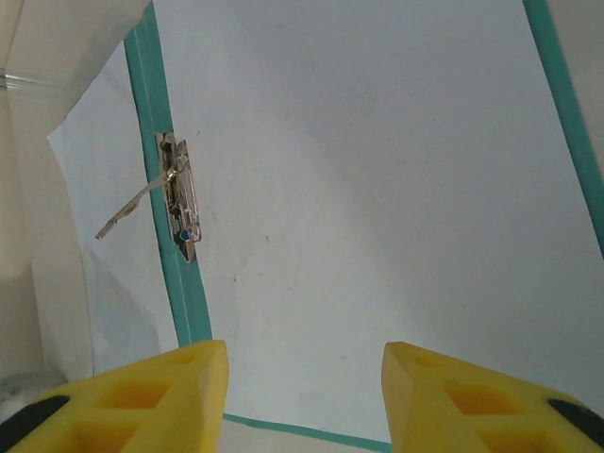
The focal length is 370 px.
Query: To get the clip more centred, should the arm rotate the camera a bit right?
Result: no
Query: If you stood opposite the camera facing the lens, which side is the clip on, right or left?
Result: right
